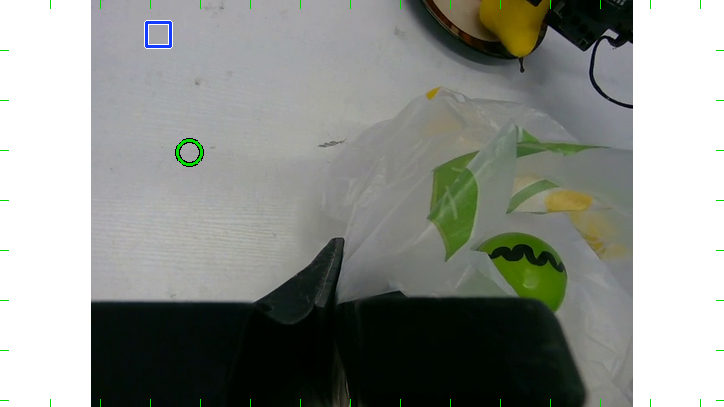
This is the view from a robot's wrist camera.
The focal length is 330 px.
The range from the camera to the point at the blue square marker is 28.8 cm.
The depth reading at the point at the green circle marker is 27.3 cm.
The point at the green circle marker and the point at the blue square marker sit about 11.3 cm from each other.
